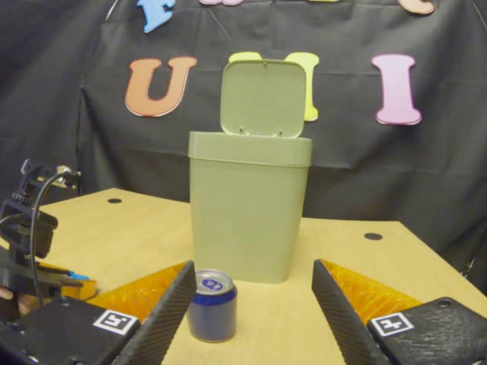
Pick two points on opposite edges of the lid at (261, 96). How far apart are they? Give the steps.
Actual span ≈ 19.4 cm
Edges: (221, 94), (305, 100)
Span in the image = √((305 − 221)² + (100 − 94)²) = 84 px
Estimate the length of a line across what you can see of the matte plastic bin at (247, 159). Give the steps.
Actual span ≈ 18.8 cm
Edges: (190, 164), (307, 175)
Span in the image = √((307 − 190)² + (175 − 164)²) = 118 px
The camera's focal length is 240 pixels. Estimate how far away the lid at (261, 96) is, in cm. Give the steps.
Depth = focal length × actual span ÷ span in the image = 240 × 19.4 ÷ 84 = 55.4 cm
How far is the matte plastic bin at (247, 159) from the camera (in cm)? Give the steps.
Depth = focal length × actual span ÷ span in the image = 240 × 18.8 ÷ 118 = 38.2 cm
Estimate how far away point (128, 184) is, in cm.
94.7
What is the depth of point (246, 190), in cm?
37.7
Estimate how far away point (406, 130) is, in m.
0.721
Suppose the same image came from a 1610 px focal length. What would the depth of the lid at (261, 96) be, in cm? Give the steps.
Depth = focal length × actual span ÷ span in the image = 1610 × 19.4 ÷ 84 = 371.8 cm
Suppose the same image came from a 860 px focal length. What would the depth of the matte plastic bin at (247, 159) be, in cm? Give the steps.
Depth = focal length × actual span ÷ span in the image = 860 × 18.8 ÷ 118 = 137.0 cm
